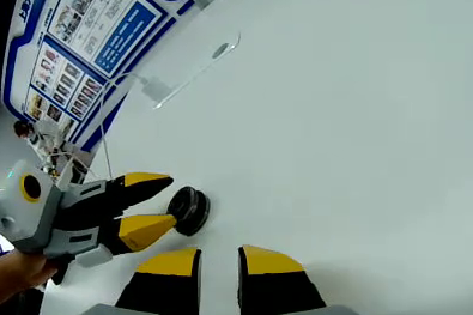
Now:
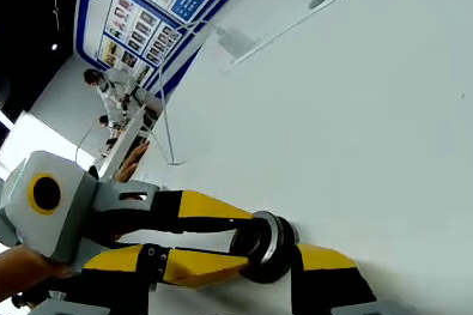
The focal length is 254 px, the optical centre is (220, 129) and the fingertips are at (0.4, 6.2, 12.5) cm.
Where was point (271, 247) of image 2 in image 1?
[190, 208]
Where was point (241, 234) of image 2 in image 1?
[175, 200]
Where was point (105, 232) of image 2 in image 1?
[71, 222]
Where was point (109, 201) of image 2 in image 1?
[73, 199]
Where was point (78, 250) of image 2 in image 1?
[52, 237]
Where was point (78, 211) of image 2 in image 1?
[51, 206]
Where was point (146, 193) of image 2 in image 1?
[100, 185]
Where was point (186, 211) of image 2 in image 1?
[129, 183]
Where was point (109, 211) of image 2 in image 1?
[74, 204]
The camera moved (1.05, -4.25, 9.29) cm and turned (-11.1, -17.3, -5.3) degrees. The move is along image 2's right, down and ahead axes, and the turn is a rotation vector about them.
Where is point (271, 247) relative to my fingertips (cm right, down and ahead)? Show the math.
In image 1: (190, 208)
Lens distortion: too large to triangulate
Depth by eye ≈ 12.3 cm
Right of the camera ≈ 2.7 cm
Down from the camera ≈ 6.3 cm
Offset = (right, down, depth) − fingertips = (2.7, 6.3, 12.3) − (0.4, 6.2, 12.5) = (2.3, 0.1, -0.2) cm
Between the fingers? maybe
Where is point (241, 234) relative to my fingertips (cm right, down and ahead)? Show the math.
In image 1: (175, 200)
Lens distortion: small
Corrected for the turn = (175, 200) rotated by (11.1, 17.3, 5.3) degrees = (249, 148)
Parallax in y = 148 − 234 = -86 px
Pixels from centre = 148 − 129 = 19 px
Depth = (focal length × move down − pixels from centre × move ahead) ÷ parallax = (254 × (-4.25) − 19 × 9.29) ÷ (-86) = (-1079.5 − 176.51) ÷ (-86) = -1256.01 ÷ (-86) = 14.6 cm
Right of the camera ≈ 1.3 cm
Down from the camera ≈ 6.5 cm
Offset = (right, down, depth) − fingertips = (1.3, 6.5, 14.6) − (0.4, 6.2, 12.5) = (0.9, 0.3, 2.1) cm
Between the fingers? no
